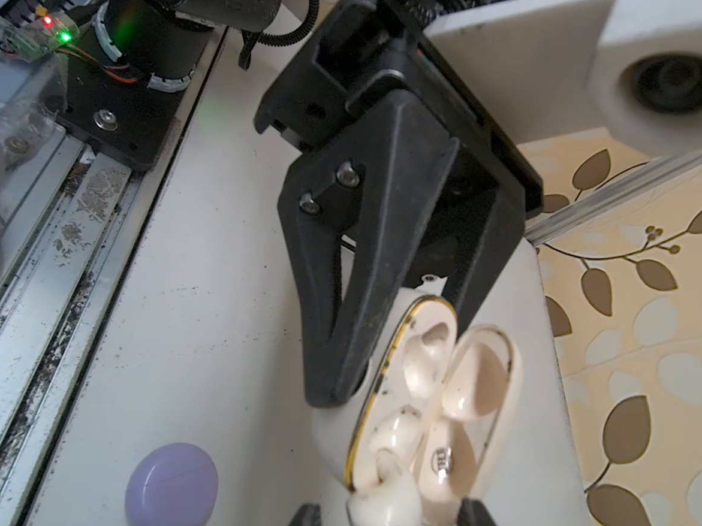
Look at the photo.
Input: Is the cream charging case near 410,444 skinnier than 6 centimetres? Yes or no?
Output: yes
Input: As the camera sees it, how much left or right, up or down, and forward or back does the cream charging case near 410,444 need to travel to get to the cream earbud near 382,508?
Output: 0.7 centimetres to the left, 0.9 centimetres down and 1.5 centimetres back
